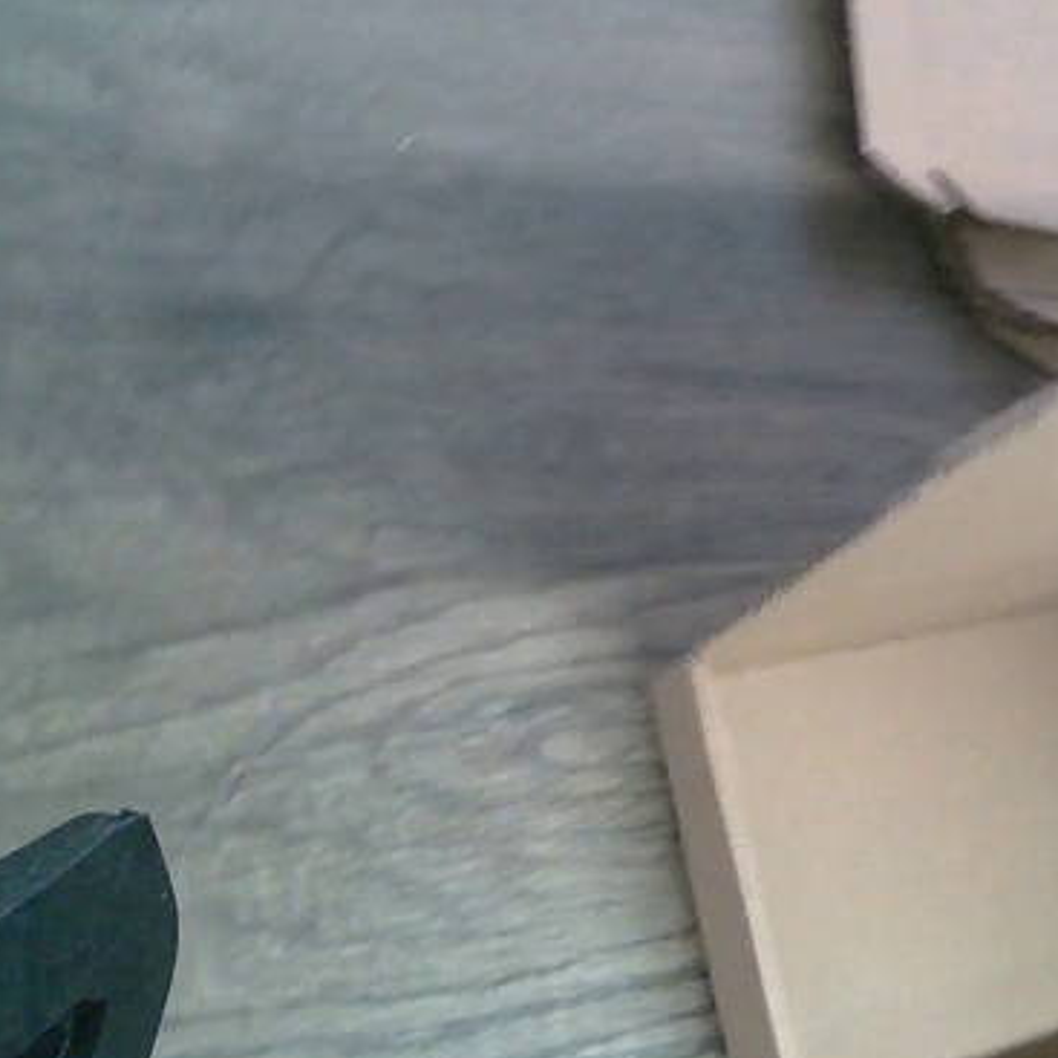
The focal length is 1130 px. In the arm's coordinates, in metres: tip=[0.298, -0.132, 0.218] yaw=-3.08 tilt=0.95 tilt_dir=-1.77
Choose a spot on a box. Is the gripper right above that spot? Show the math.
Box: pixel (952, 765)
Going straight down, the gripper lands at: (389, 983)
Gap right in the picture ≈ 0.162 m
Gap up in the picture ≈ 0.062 m
Picture right, in the arm's axes = (cos(yaw), sin(yaw)) = (cos(-3.08), sin(-3.08)) = (-0.998, -0.062)
Picture up, in the arm's axes = (-sin(yaw), cos(yaw)) = (0.062, -0.998)
Move = gap right · picture right + gap up · picture up = 0.162 · (-0.998, -0.062) + 0.062 · (0.062, -0.998) = (-0.158, -0.072) m
Goal = tip + move = (0.298, -0.132) + (-0.158, -0.072) = (0.140, -0.204) m
Length of the move = √((-0.158)² + (-0.072)²) = 0.174 m
Lined up (within 0.02 m)? 0.174 ≥ 0.02, so no
